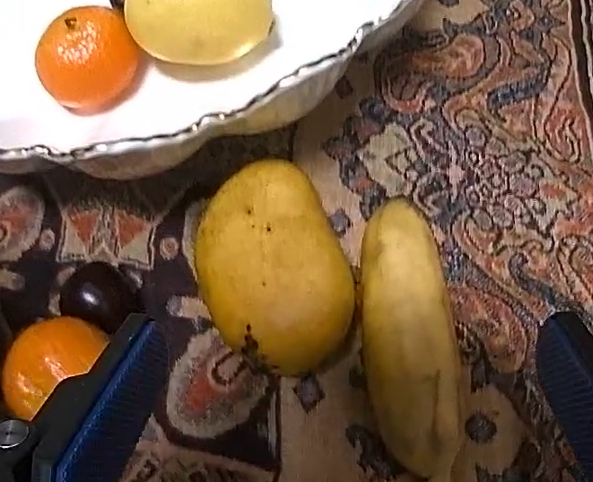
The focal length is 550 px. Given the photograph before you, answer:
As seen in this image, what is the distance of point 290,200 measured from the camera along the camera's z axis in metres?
0.182

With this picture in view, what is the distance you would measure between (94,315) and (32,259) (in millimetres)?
53

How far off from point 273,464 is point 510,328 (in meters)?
0.092

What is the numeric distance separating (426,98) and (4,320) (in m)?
0.197

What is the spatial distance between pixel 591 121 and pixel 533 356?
107 millimetres

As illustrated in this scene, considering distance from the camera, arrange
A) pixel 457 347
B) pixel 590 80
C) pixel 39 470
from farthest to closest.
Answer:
1. pixel 590 80
2. pixel 457 347
3. pixel 39 470

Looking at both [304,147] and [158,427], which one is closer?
[158,427]

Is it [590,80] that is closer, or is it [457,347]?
[457,347]

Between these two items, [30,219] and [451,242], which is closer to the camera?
[451,242]

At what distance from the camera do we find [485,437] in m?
0.167

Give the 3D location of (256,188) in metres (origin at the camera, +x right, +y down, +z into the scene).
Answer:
(-0.014, -0.017, 0.184)

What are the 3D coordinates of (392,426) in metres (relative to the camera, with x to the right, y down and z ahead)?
(0.028, 0.057, 0.160)

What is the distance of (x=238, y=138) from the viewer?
0.224m

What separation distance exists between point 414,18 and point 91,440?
229 mm

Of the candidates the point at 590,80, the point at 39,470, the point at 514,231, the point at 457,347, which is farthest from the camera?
the point at 590,80

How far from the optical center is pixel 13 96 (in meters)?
0.234

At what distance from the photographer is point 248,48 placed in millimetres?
213

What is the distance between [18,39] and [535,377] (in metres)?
0.283

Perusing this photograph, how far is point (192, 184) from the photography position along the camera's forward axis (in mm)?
219

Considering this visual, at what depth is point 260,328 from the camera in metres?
0.160

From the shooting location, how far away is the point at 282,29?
0.236 meters

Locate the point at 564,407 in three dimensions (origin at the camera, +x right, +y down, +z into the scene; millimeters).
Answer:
(51, 34, 97)

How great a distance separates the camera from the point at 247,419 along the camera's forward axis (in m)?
0.181
